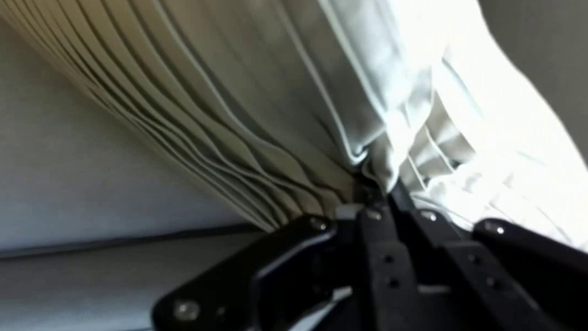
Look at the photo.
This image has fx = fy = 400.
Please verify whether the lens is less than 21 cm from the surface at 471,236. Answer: yep
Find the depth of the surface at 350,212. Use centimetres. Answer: It's about 14.1 cm away.
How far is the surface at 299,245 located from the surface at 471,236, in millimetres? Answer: Looks like 54 mm.
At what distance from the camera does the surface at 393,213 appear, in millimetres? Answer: The depth is 139 mm.
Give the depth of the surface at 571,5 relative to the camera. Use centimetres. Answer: Roughly 37.1 cm.
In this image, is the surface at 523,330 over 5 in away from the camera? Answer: nope
